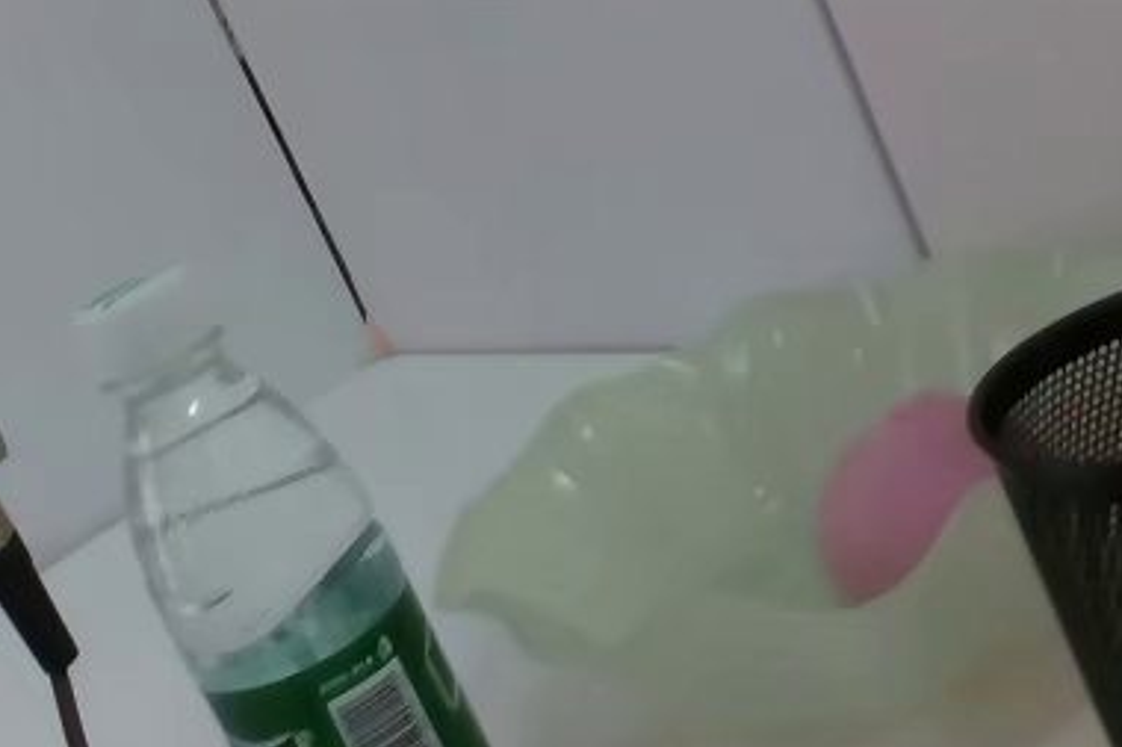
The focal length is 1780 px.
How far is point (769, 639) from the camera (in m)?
0.41
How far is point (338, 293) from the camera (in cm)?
98.1
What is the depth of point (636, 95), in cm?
71.5
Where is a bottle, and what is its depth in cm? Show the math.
Position in the image: (284, 594)
Edges: (191, 660), (397, 557)
Apparent span = √((397 - 191)² + (660 - 557)²) = 230 px
True span ≈ 5.6 cm
Depth = focal length · true span / apparent span = 1780 · 5.6 / 230 = 43.3 cm
